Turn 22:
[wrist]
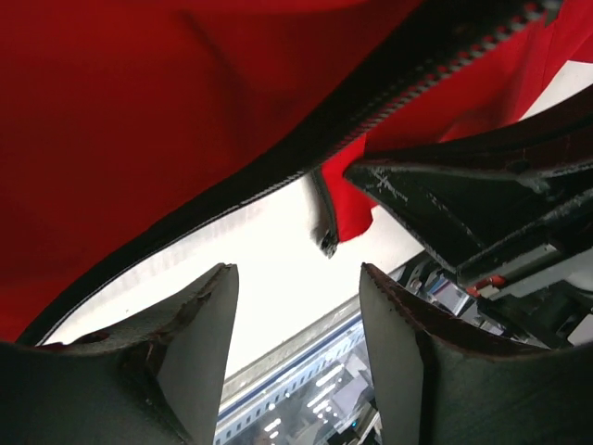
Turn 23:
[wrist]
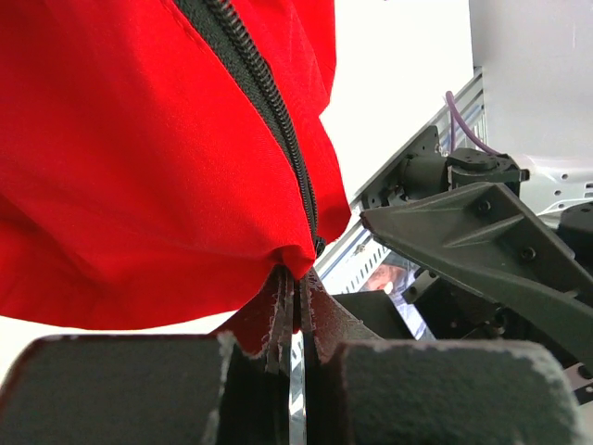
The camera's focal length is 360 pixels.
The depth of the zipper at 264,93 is 0.105m.
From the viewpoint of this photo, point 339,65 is 0.376m away.
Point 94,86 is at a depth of 0.112m.
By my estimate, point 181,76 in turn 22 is 0.112m from the camera.
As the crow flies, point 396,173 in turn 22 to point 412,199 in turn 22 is 0.018m.
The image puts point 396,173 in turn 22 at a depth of 0.182m.
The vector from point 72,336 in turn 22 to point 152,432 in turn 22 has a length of 0.093m.
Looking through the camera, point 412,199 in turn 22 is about 0.189m away.
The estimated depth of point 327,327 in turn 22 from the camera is 0.330m.
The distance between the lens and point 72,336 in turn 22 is 0.142m.
